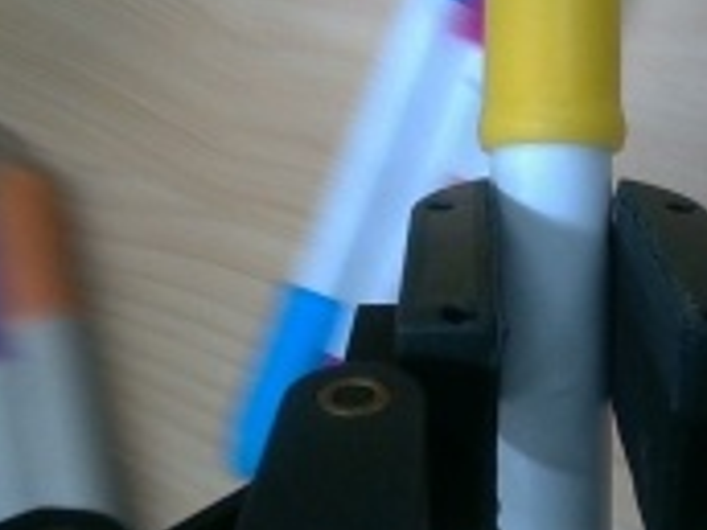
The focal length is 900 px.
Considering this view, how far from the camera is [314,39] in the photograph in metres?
0.249

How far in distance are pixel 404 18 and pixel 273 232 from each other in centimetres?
6.7

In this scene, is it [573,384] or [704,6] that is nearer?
[573,384]

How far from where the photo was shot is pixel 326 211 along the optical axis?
8.68 inches

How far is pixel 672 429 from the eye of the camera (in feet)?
0.245

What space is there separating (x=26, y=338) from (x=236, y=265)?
5.7 cm

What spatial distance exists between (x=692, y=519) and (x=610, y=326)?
1.00 inches

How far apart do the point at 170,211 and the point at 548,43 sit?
178mm

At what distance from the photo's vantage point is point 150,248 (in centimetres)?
25.8

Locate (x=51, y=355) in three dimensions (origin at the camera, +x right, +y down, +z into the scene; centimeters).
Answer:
(-7.7, 2.3, 24.3)

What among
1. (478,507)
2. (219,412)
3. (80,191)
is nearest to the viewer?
(478,507)

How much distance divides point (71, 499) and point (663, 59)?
181 mm

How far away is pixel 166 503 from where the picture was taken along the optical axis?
241 millimetres

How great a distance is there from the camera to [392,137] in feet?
0.717

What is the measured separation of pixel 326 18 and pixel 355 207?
0.063m

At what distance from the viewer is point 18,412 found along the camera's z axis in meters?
0.243

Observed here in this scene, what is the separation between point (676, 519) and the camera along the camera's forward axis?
7.7cm

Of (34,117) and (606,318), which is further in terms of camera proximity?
(34,117)

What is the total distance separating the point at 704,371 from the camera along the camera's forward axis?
72 mm

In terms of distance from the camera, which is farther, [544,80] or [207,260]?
[207,260]

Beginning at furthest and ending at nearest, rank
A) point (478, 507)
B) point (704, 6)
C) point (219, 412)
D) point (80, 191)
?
point (80, 191), point (219, 412), point (704, 6), point (478, 507)

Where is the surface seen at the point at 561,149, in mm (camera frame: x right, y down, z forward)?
(23, -13, 95)

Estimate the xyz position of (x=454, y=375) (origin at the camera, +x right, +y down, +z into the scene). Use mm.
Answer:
(9, 10, 77)
